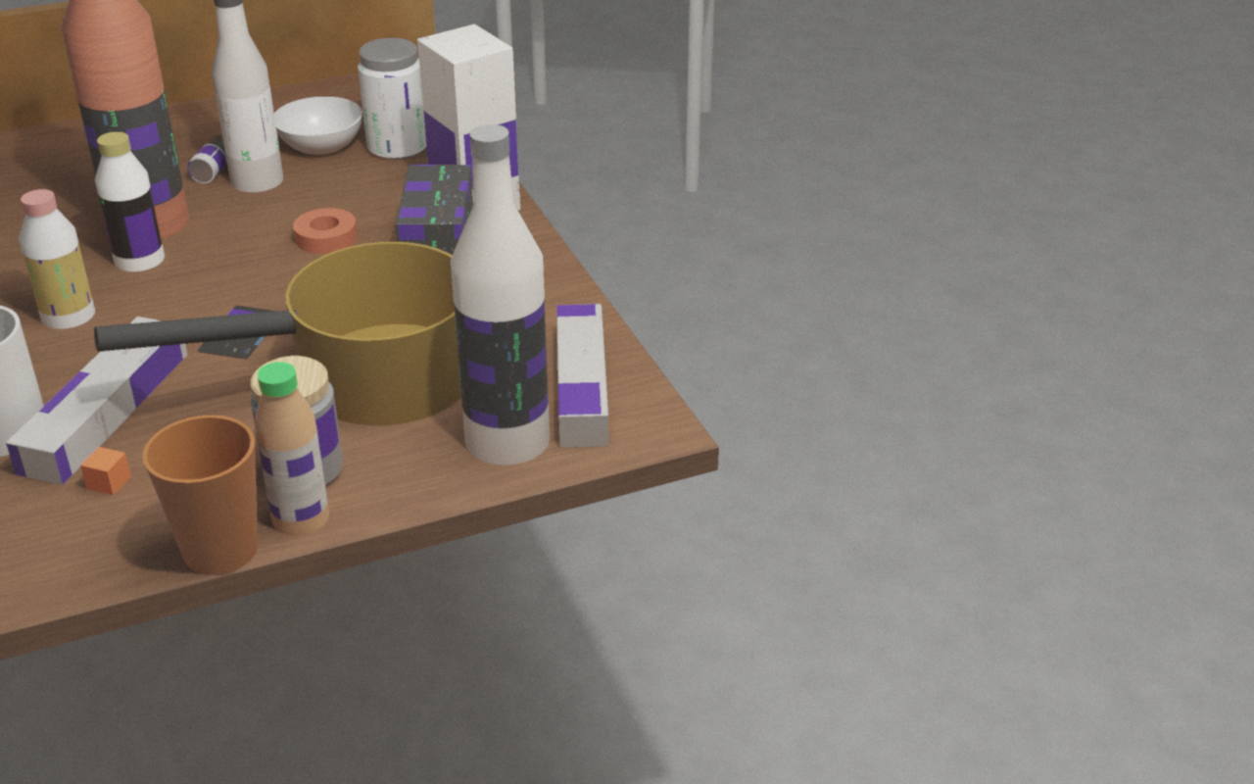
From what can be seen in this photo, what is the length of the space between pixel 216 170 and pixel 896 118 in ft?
6.648

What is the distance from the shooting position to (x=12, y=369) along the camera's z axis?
129.8 centimetres

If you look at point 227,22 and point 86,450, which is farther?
point 227,22

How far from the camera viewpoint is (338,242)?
160.9 centimetres

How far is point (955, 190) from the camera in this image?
312.4 centimetres

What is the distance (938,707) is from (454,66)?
1044 millimetres

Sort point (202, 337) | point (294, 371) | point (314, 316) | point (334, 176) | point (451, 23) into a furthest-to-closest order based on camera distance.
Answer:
point (451, 23), point (334, 176), point (314, 316), point (202, 337), point (294, 371)

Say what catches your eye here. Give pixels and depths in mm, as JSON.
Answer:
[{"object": "jar", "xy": [392, 98], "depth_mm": 1736}, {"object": "bottle", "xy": [54, 263], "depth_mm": 1451}]

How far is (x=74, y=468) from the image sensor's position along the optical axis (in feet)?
4.290

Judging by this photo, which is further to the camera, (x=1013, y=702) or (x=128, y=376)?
(x=1013, y=702)

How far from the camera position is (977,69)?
3.621 meters

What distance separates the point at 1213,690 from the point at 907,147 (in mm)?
1598

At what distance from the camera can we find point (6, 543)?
4.050 ft

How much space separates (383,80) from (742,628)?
894 millimetres

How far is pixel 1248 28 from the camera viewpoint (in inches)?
150.44

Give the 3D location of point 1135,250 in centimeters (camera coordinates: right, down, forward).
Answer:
(99.2, -27.6, 292.6)

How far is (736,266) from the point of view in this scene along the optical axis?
2.879 m

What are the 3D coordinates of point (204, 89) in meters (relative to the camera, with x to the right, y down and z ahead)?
(-0.541, -0.387, 1.922)
